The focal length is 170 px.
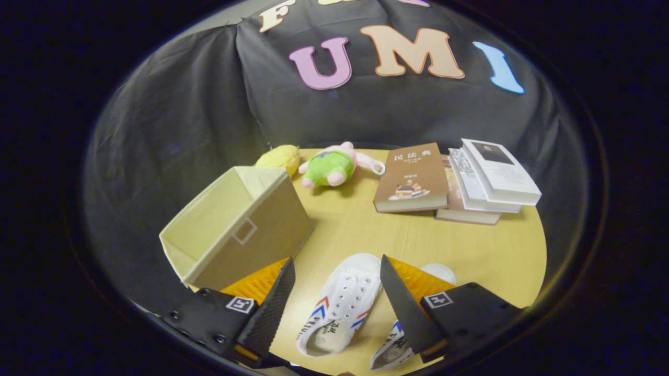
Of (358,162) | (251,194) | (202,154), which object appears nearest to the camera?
(251,194)

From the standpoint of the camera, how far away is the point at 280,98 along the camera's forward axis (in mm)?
739

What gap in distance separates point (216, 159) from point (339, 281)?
0.864m

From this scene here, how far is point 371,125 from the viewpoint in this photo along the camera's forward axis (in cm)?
71.5

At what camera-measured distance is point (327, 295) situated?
223 millimetres

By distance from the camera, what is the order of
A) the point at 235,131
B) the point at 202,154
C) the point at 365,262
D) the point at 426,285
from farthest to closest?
1. the point at 235,131
2. the point at 202,154
3. the point at 365,262
4. the point at 426,285

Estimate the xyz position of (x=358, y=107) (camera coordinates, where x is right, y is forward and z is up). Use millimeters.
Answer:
(84, 675, 444)

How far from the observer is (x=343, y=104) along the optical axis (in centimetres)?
68.5

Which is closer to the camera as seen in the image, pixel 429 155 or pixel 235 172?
pixel 235 172

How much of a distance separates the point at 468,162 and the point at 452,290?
45.8 centimetres

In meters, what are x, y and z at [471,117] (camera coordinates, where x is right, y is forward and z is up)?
(0.534, 0.471, 0.356)

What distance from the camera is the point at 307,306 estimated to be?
24.8 cm

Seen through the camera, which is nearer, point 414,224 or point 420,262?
point 420,262

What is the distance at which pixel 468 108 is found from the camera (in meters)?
0.450

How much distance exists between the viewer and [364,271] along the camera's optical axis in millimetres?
249

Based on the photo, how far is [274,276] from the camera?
4.06 inches

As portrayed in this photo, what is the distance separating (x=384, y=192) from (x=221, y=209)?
0.404 metres

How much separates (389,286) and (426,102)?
0.731 m

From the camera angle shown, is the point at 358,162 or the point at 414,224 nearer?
the point at 414,224

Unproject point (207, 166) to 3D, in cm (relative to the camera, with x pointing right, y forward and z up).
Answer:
(-65.6, 66.3, 15.7)

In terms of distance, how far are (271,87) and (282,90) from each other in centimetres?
7.7

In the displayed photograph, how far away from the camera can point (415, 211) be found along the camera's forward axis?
14.53 inches

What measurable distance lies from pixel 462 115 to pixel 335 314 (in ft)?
2.672
